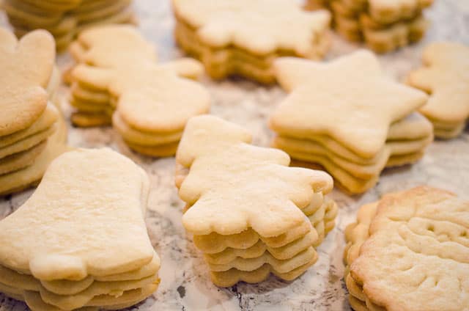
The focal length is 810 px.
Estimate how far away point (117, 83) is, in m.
0.46
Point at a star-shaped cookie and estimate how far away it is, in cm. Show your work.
Position in the image: (342, 100)
Opposite edges: (288, 96), (420, 106)
Apparent span = sqrt((420 - 288)^2 + (106 - 96)^2) = 132 px
Physical span: about 7.2 cm
Distance = focal length * physical span / apparent span = 810 * 7.2 / 132 = 44.2 cm
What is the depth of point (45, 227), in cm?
36.3
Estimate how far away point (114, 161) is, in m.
0.40
